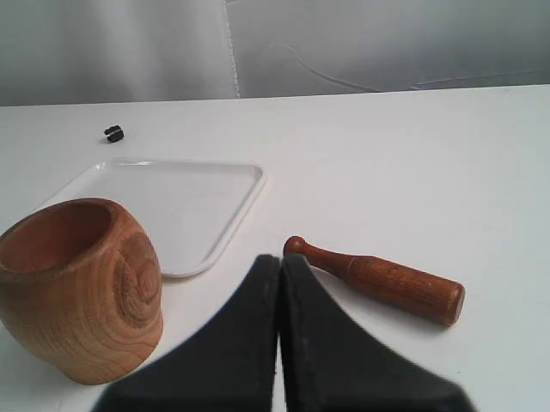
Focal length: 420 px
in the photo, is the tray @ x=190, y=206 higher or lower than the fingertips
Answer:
higher
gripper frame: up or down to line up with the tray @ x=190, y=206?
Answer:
down
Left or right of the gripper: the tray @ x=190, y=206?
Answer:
left
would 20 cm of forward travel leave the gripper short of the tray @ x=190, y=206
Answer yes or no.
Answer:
yes
